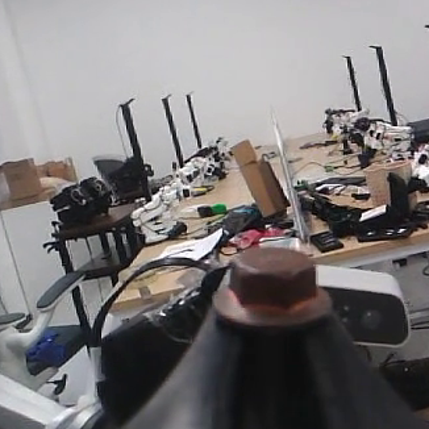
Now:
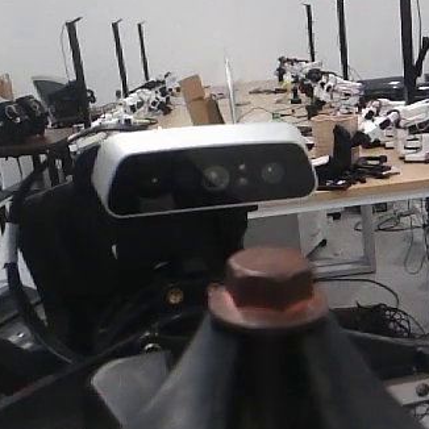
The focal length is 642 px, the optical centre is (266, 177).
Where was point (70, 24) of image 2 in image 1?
[124, 106]
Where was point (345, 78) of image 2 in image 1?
[393, 124]
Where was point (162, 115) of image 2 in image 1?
[218, 180]
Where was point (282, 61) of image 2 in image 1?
[329, 113]
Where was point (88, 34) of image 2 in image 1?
[142, 112]
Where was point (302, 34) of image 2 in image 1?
[345, 85]
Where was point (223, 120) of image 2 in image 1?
[277, 180]
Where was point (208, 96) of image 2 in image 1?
[260, 158]
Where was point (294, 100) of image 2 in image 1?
[345, 151]
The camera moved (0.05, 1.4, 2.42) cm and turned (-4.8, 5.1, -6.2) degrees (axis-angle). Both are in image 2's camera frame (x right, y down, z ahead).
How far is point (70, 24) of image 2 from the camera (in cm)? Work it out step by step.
Same point in image 1: (124, 106)
Lens distortion: small
Corrected for the turn = (124, 106) rotated by (4.8, -5.1, 6.2) degrees = (72, 30)
Shift in y = 30 - 24 = 6 px, too small to triangulate
Depth by eye ~ 256.0 cm
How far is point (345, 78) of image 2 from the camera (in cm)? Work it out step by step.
Same point in image 1: (393, 124)
Lens distortion: small
Corrected for the turn = (393, 124) rotated by (4.8, -5.1, 6.2) degrees = (343, 82)
Shift in y = 82 - 78 = 4 px, too small to triangulate
Depth by eye ~ 325.0 cm
